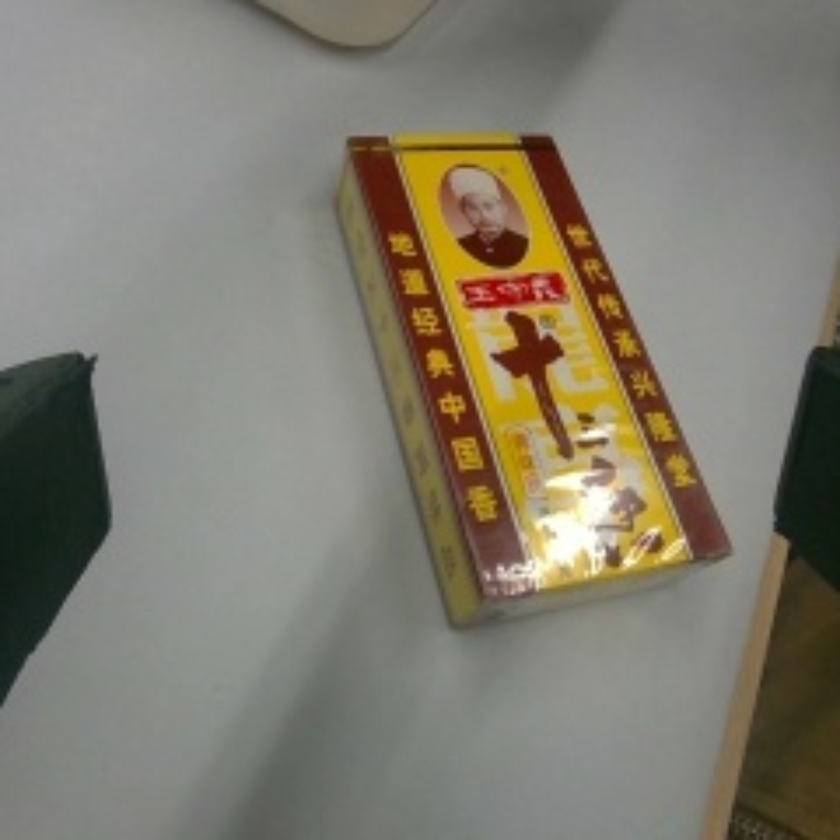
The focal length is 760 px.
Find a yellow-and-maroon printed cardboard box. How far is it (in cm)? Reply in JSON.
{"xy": [565, 498], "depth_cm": 16.0}
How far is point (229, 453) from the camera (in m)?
0.171
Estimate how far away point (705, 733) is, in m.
0.166
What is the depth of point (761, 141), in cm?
27.4
